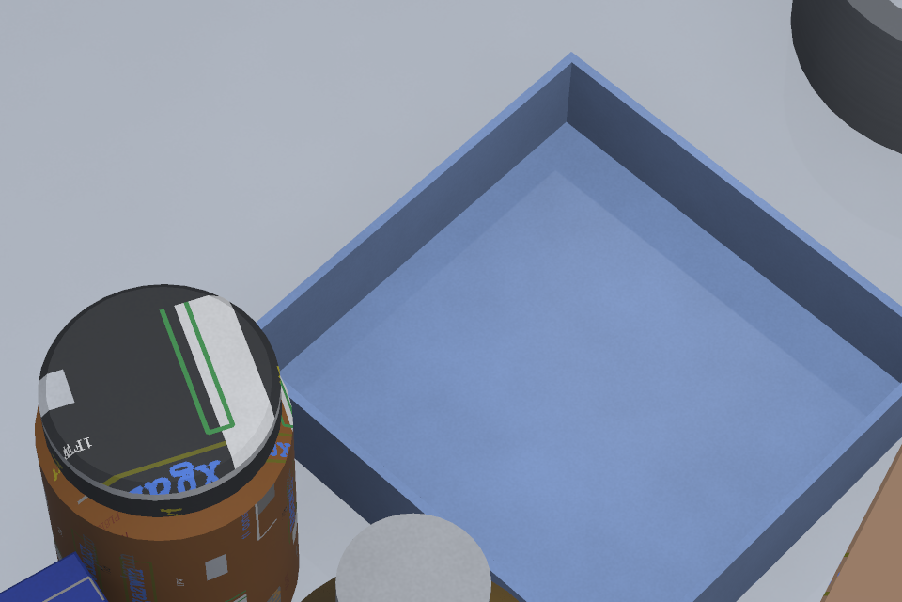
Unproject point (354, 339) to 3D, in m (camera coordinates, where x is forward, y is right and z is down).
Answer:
(0.814, -0.026, 0.010)

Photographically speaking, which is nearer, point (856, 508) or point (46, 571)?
point (46, 571)

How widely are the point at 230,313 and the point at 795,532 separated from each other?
16.9 centimetres

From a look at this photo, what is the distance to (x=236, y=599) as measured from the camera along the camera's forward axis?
73.4 centimetres

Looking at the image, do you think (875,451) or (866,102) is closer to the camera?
(875,451)

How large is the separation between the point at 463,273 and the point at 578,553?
89 millimetres

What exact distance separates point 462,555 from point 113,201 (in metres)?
0.28

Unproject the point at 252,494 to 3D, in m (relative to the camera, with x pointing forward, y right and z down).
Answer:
(0.702, -0.046, 0.045)

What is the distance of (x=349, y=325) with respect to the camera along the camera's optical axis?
816mm

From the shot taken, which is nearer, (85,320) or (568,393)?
(85,320)

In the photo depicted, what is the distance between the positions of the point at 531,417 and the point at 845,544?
88mm

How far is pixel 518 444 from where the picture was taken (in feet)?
2.62

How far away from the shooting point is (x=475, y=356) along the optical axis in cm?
81.2

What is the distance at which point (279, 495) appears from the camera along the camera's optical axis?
714mm

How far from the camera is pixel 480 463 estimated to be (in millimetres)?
795

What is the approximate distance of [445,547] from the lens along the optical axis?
0.59 metres

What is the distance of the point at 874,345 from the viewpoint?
80.8 centimetres
